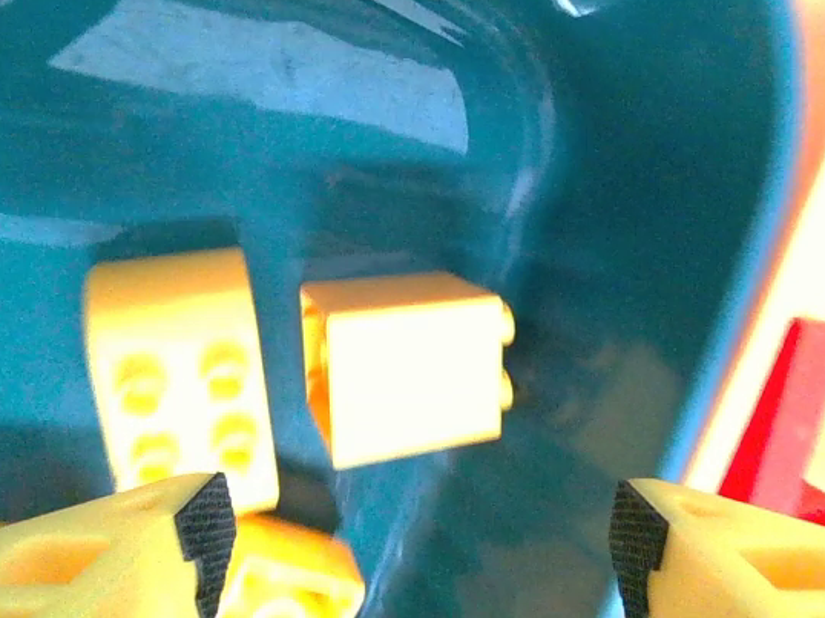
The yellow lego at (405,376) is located 3.5 cm from the end effector's fingertips.
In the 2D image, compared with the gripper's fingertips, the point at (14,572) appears lower.
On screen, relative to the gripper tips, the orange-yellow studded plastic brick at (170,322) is higher.
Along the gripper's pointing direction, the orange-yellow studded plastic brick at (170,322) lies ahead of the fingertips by 3.5 cm.
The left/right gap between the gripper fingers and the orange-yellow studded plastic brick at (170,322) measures 5.0 cm left.
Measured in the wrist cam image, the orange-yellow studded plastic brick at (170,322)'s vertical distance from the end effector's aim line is 1.2 cm up.
